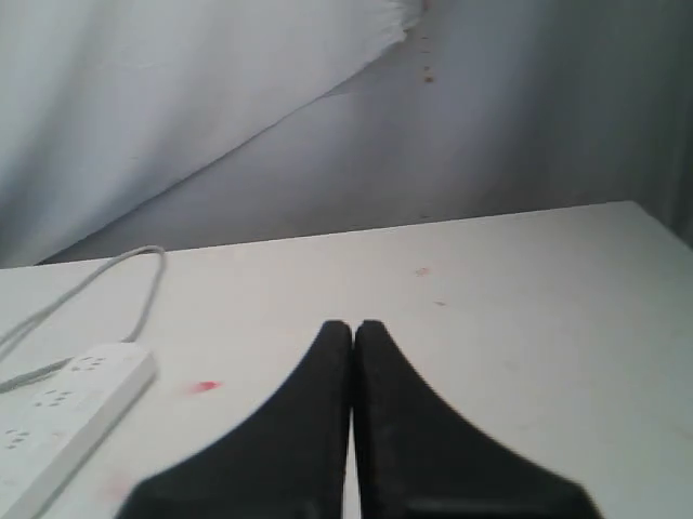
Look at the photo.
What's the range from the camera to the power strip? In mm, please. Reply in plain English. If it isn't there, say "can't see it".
The depth of the power strip is 403 mm.

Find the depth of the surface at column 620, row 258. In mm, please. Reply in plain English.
The surface at column 620, row 258 is at a depth of 562 mm.

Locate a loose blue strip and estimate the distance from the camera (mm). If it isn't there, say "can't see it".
can't see it

